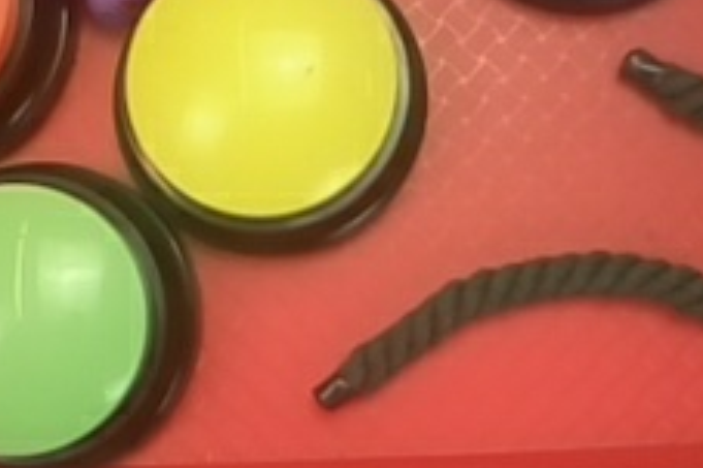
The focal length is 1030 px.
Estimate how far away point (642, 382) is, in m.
0.302
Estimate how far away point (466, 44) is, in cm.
30.8
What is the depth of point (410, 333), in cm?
30.0
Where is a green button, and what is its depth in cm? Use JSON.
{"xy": [23, 320], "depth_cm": 26.0}
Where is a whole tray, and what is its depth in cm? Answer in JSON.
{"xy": [459, 423], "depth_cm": 30.2}
